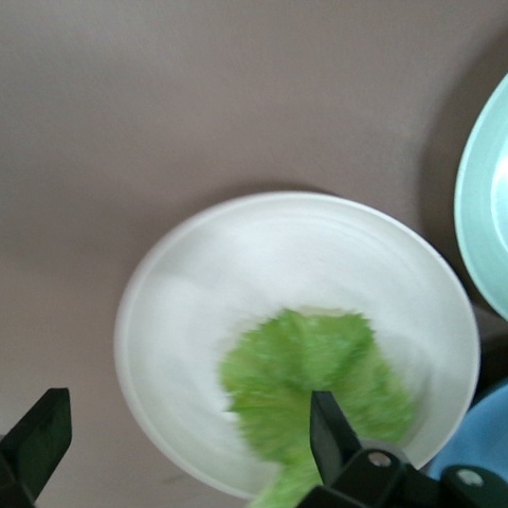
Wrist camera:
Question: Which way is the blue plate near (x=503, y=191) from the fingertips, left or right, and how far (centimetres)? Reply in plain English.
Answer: Relative to the jaws, the side-to-side position of the blue plate near (x=503, y=191) is 16.8 cm right.

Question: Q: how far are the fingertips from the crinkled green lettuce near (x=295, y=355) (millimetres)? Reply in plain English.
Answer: Right now, the crinkled green lettuce near (x=295, y=355) is 121 mm from the gripper tips.

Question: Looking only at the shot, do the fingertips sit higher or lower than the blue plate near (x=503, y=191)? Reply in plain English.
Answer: In the shot, the fingertips appear lower than the blue plate near (x=503, y=191).

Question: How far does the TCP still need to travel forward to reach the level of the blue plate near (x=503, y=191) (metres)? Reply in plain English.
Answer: Looking down the gripper's axis, the fingertips are behind the blue plate near (x=503, y=191) by 0.068 m.

